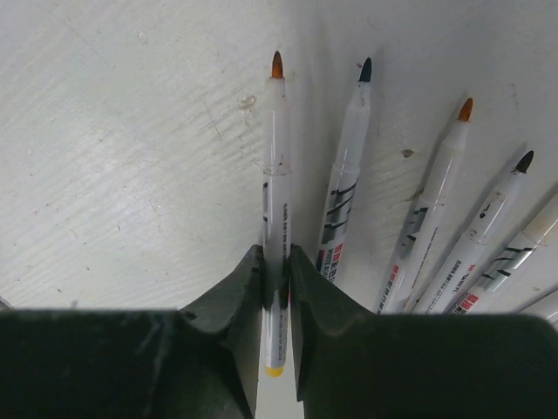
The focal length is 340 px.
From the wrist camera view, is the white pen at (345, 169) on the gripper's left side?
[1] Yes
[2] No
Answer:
[2]
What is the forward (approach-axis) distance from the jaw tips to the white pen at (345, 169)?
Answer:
0.6cm.
